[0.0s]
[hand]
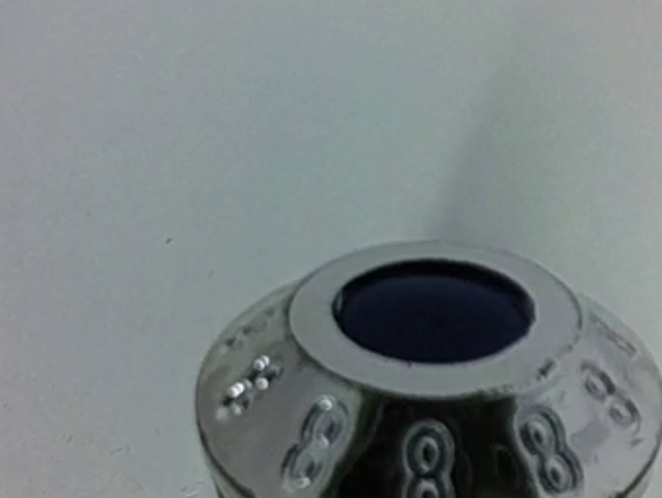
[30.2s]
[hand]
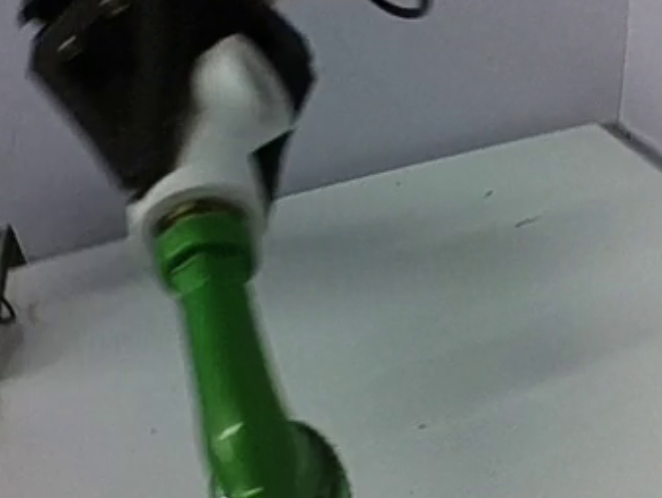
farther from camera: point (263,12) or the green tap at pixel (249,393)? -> Point (263,12)
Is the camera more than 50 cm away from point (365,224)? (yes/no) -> Yes
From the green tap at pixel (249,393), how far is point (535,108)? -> 70.9 cm
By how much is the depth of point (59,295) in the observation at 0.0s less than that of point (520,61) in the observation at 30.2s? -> 46.3 cm
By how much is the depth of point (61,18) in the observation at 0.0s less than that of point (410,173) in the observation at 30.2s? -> 38.0 cm
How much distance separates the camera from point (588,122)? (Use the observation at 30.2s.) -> 80.8 cm
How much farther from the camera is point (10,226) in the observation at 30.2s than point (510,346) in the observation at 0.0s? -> 62.3 cm
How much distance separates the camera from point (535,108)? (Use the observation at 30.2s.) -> 77.5 cm
